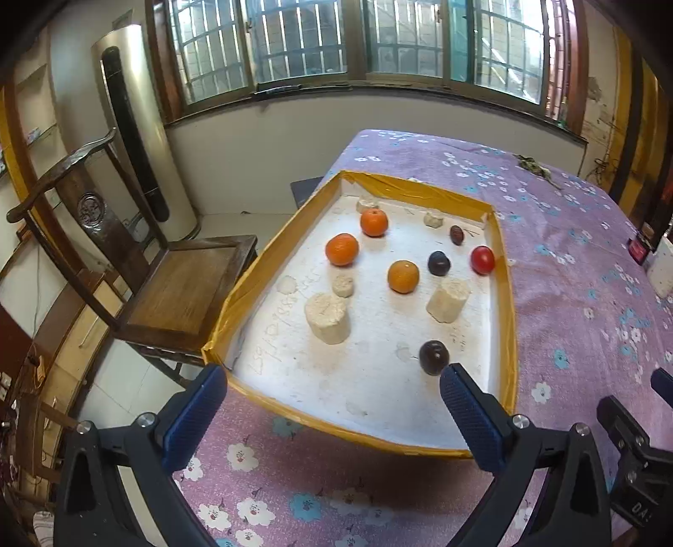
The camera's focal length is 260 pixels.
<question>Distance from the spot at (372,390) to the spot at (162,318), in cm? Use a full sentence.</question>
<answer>The vector from the spot at (162,318) to the spot at (372,390) has a length of 65.6 centimeters.</answer>
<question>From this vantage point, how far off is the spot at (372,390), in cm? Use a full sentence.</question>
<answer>The spot at (372,390) appears at a camera distance of 18.7 centimeters.</answer>
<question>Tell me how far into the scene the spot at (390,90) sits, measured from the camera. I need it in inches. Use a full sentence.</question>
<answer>From the lens, the spot at (390,90) is about 39.3 inches away.</answer>
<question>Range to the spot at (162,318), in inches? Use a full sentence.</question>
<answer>The spot at (162,318) is at a depth of 23.9 inches.</answer>
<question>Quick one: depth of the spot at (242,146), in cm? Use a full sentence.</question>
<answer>From the viewpoint of this photo, the spot at (242,146) is 139.3 centimeters away.</answer>
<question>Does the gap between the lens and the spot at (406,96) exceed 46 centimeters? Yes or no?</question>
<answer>Yes.</answer>
